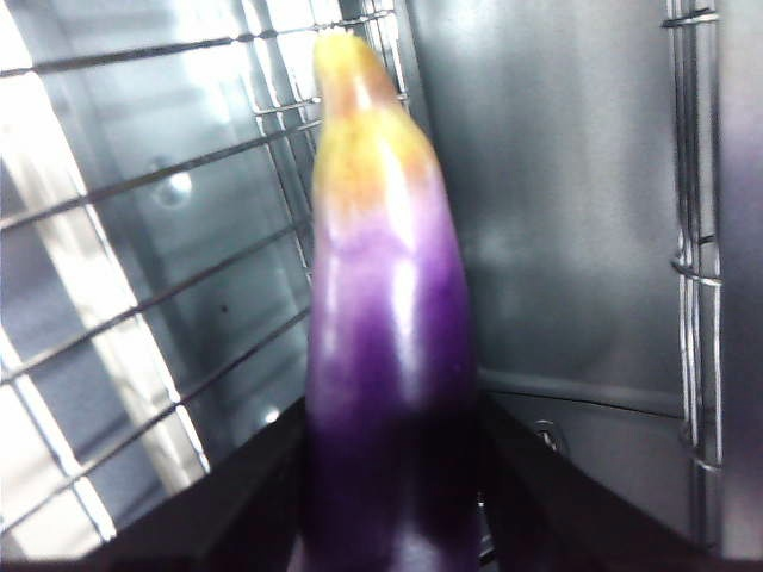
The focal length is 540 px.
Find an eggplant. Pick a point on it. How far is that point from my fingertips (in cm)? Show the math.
Where the fingertips would meet: at (395, 413), depth ≈ 12.3 cm
Eggplant: at (382, 346), depth ≈ 9.1 cm
Forward = object depth - fingertip depth = 9.1 - 12.3 = -3.2 cm
Right of the fingertips ≈ -0.2 cm
Down from the fingertips ≈ -1.9 cm
Total distance = √(forward² + right² + down²) = √((-3.2)² + (-0.2)² + (-1.9)²) = 3.7 cm
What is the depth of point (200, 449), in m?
0.206
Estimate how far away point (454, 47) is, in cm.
23.8
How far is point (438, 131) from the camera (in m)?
0.257
